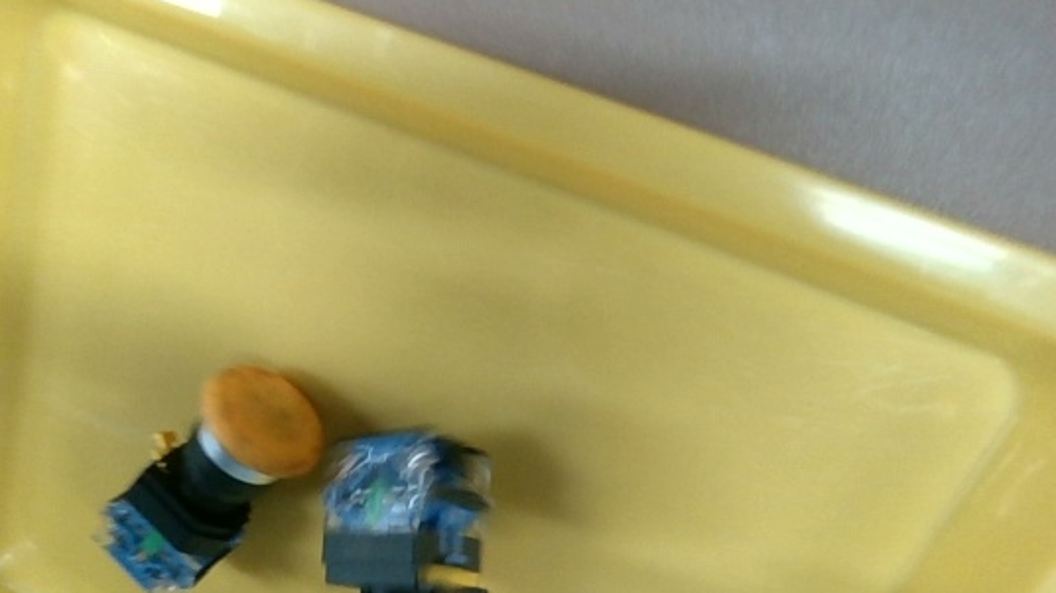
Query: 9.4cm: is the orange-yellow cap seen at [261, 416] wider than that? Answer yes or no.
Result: no
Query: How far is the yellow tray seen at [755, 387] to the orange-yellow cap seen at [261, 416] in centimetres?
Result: about 13.5cm
